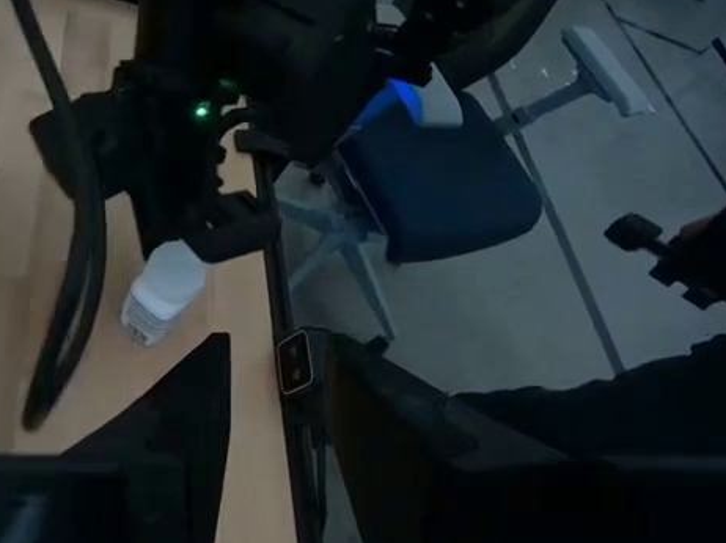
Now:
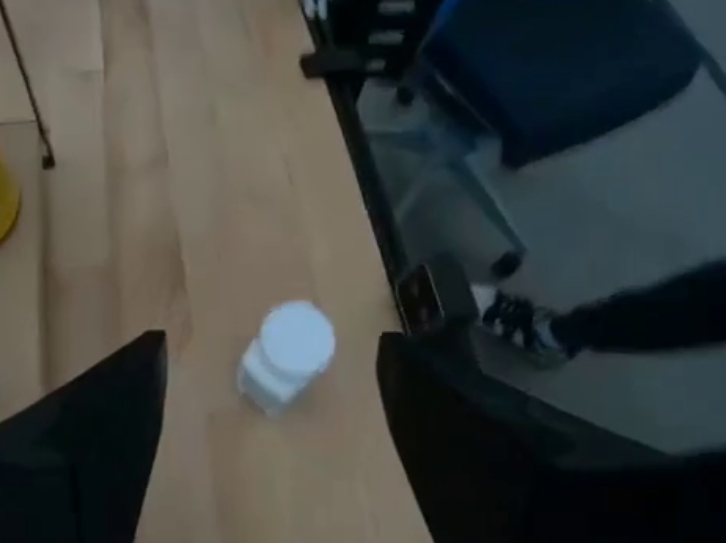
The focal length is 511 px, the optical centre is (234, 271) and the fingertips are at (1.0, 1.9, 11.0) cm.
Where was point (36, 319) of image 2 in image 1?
out of view
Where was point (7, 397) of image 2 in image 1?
out of view
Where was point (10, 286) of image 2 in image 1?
out of view
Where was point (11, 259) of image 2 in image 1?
out of view
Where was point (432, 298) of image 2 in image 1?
[306, 362]
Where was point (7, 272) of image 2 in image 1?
out of view
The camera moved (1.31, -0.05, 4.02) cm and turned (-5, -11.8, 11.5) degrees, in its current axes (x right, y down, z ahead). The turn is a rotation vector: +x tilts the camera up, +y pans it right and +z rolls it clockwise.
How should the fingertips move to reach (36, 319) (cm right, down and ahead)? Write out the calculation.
Match in image 1: out of view, so can't triangulate
Depth by eye ≈ 29.7 cm
Right of the camera = (x - centre x) × depth / focal length = (36 - 234) × 29.7 / 511 = -11.5 cm
Down from the camera = (y - centre y) × depth / focal length = (319 - 271) × 29.7 / 511 = 2.8 cm
Offset = (right, down, depth) - fingertips = (-11.5, 2.8, 29.7) - (1.0, 1.9, 11.0) = (-12.5, 0.9, 18.7) cm
Between the fingers? no
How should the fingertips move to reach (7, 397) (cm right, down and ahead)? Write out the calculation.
Match in image 1: out of view, so can't triangulate
Depth by eye ≈ 27.6 cm
Right of the camera ≈ -12.4 cm
Down from the camera ≈ 6.9 cm
Offset = (right, down, depth) - fingertips = (-12.4, 6.9, 27.6) - (1.0, 1.9, 11.0) = (-13.4, 5.0, 16.6) cm
Between the fingers? no
